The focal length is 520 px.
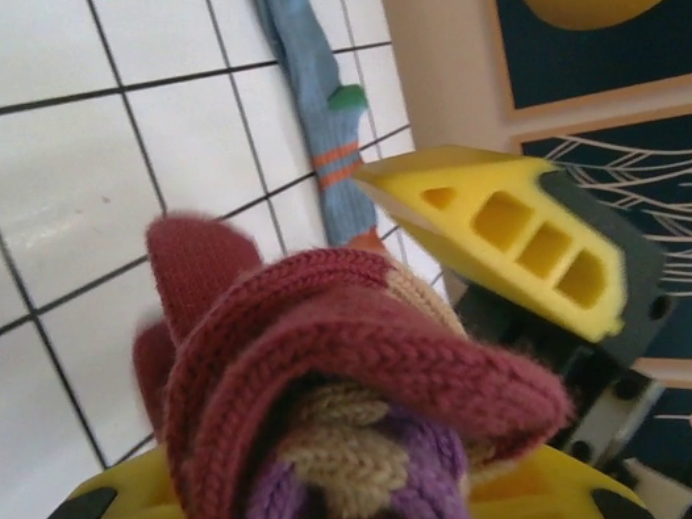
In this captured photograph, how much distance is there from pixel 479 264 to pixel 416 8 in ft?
2.033

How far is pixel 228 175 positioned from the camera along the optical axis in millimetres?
379

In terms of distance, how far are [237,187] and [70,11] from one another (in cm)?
15.5

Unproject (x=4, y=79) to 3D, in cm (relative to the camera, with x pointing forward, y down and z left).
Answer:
(24.9, -9.0, 17.1)

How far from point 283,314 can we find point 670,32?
646mm

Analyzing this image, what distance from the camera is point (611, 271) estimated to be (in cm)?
12.0

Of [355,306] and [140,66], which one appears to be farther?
[140,66]

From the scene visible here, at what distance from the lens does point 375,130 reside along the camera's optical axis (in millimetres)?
573

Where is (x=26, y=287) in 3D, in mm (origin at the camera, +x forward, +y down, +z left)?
(256, 14, 162)

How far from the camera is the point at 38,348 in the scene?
10.23 inches

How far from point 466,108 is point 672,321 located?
0.372 metres

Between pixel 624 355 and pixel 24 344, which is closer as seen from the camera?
pixel 624 355

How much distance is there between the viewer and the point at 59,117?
27.3 cm

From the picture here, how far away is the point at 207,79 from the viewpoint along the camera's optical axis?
14.37 inches

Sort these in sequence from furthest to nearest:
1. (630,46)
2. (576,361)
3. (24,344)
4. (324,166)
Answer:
(630,46)
(324,166)
(24,344)
(576,361)

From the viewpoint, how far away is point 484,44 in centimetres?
63.0

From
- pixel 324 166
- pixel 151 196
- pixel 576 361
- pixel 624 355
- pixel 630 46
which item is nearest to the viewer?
pixel 624 355

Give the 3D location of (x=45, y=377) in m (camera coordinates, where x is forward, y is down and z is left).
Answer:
(0.263, 0.061, 0.155)

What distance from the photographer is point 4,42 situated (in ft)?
0.820

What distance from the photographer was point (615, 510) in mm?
62

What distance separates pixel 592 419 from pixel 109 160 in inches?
10.86

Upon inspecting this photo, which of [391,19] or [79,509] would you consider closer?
[79,509]

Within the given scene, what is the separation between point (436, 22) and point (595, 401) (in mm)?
597
